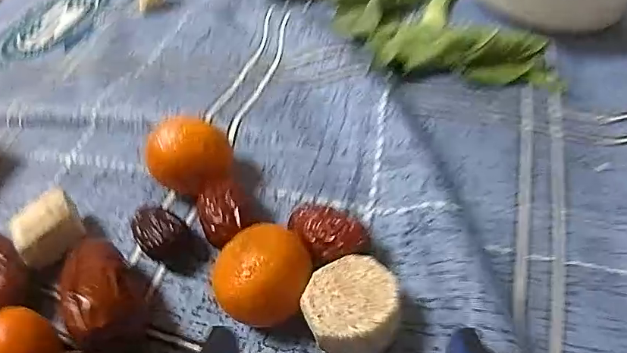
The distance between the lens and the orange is 0.135m.
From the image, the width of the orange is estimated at 0.029m.
